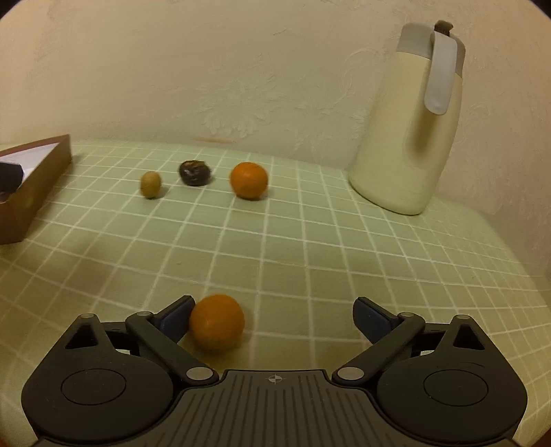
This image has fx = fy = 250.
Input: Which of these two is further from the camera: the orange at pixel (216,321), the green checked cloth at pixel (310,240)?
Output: green checked cloth
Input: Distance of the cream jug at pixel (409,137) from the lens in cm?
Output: 26.8
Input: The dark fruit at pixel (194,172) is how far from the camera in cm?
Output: 28.5
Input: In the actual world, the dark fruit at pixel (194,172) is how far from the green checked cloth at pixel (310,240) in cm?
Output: 15.5
